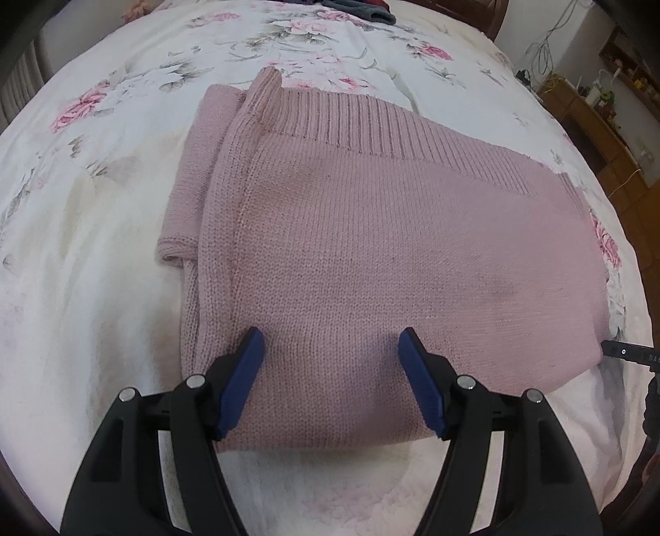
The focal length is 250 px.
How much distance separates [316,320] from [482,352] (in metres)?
0.101

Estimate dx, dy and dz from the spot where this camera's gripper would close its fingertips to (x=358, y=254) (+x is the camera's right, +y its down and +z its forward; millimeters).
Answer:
(15, -44, 4)

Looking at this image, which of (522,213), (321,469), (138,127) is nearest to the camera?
(321,469)

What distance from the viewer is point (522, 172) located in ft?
0.714

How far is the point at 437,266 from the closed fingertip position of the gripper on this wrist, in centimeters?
7.4

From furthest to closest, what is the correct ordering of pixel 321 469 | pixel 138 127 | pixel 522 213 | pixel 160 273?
1. pixel 522 213
2. pixel 138 127
3. pixel 160 273
4. pixel 321 469

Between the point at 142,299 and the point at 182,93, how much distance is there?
21.2cm

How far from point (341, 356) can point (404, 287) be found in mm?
51

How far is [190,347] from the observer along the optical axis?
9.7 cm

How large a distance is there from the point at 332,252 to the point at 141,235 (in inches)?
4.36

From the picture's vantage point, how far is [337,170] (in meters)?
0.157

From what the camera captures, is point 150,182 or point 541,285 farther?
point 541,285

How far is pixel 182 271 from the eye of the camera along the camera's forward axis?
0.111 meters

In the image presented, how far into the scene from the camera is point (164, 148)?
5.48 inches

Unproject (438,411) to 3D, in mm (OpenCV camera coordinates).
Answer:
(34, 45, 66)

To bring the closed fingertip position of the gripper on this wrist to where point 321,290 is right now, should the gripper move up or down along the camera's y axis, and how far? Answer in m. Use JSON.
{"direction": "up", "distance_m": 0.026}

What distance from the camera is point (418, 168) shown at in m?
0.173

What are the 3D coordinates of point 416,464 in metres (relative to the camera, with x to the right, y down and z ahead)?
(0.043, 0.096, 0.093)

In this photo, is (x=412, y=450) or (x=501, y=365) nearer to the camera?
(x=412, y=450)

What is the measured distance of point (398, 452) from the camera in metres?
0.095

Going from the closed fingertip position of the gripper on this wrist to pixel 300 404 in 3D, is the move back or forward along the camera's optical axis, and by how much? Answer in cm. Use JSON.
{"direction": "back", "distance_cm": 3.2}

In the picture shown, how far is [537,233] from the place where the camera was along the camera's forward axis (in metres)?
0.180

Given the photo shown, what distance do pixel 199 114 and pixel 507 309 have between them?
268mm

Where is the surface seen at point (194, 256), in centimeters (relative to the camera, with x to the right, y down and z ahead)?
(-6.9, -0.7, 11.5)

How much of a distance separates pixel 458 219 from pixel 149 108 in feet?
0.954

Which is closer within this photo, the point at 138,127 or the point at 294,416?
the point at 294,416

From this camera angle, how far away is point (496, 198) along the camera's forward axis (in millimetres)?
182
